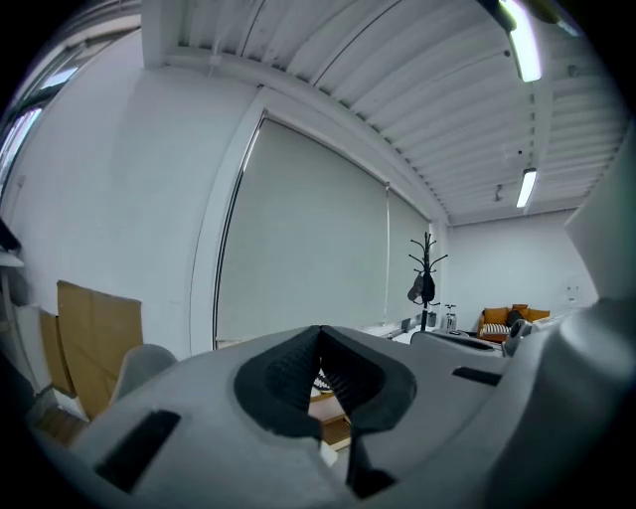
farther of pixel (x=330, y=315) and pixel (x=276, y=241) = pixel (x=330, y=315)
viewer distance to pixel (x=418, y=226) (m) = 2.29
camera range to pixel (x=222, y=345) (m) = 0.80
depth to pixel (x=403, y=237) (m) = 1.97
